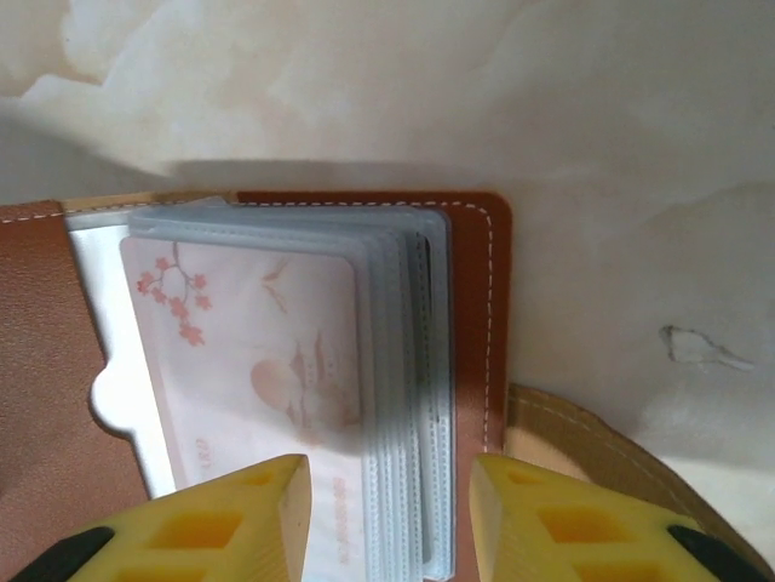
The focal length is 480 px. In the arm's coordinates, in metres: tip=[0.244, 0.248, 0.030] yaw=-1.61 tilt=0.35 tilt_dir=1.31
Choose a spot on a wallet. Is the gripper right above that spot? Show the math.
Wallet: pixel (70, 472)
Where the gripper would land: (400, 457)
Gap right in the picture ≈ -0.089 m
Gap up in the picture ≈ -0.022 m
Picture right, in the arm's axes = (cos(yaw), sin(yaw)) = (cos(-1.61), sin(-1.61)) = (-0.039, -0.999)
Picture up, in the arm's axes = (-sin(yaw), cos(yaw)) = (0.999, -0.039)
Move = gap right * picture right + gap up * picture up = -0.089 * (-0.039, -0.999) + (-0.022) * (0.999, -0.039) = (-0.019, 0.090) m
New position = tip + move = (0.244, 0.248) + (-0.019, 0.090) = (0.225, 0.338) m
Distance to move = sqrt((-0.019)^2 + 0.090^2) = 0.092 m
Lined up (within 0.02 m)? 0.092 >= 0.02, so no
